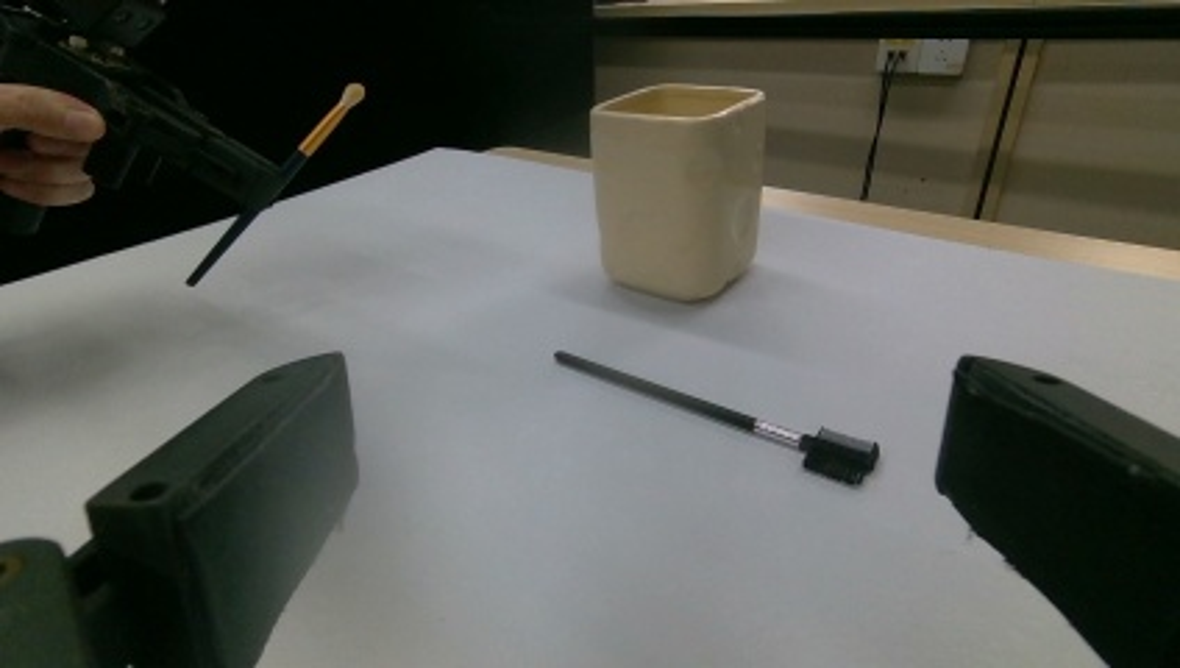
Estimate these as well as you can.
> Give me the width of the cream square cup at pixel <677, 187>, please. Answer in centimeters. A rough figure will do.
10 cm
